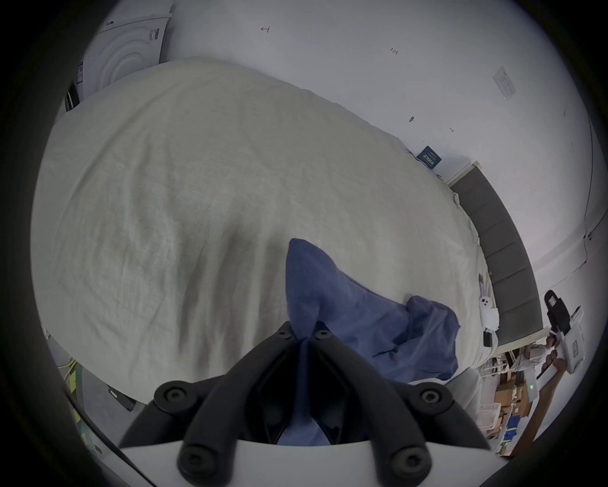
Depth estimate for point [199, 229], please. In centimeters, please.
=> ~19.4 centimeters
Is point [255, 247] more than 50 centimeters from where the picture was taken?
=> no
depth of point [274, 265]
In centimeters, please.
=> ~21.8 centimeters
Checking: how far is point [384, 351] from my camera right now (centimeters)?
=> ~21.5 centimeters
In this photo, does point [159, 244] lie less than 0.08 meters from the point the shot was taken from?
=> no
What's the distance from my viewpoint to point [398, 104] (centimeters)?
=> ~73.0 centimeters
